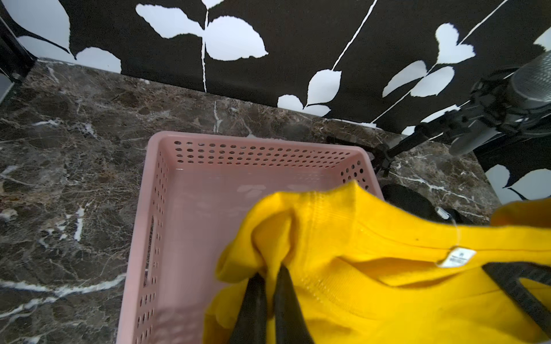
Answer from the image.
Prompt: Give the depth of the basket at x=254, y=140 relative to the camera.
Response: Around 28 centimeters

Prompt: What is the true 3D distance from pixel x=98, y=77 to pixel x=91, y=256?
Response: Around 28 centimeters

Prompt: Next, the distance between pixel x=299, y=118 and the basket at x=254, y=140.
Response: Around 20 centimeters

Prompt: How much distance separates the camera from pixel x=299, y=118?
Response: Around 44 centimeters

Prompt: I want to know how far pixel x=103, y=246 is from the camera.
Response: Around 24 centimeters

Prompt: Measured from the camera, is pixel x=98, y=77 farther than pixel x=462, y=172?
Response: No

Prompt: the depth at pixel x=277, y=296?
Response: Around 7 centimeters

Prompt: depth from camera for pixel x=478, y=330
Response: Around 14 centimeters

